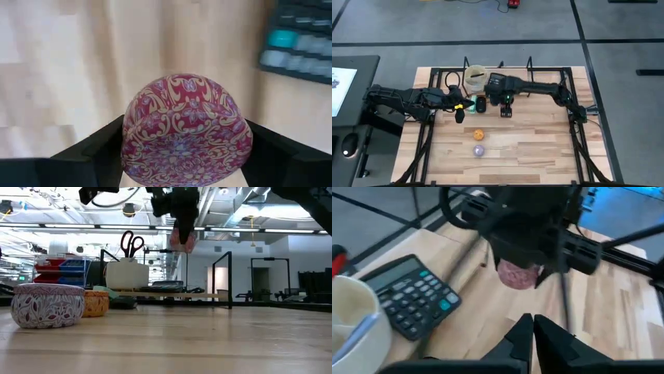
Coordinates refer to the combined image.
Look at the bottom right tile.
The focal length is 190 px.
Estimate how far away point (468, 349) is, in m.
0.386
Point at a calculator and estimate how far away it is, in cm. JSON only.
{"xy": [411, 295], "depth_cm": 34.7}
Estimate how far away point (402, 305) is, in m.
0.332
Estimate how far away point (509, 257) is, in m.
0.204
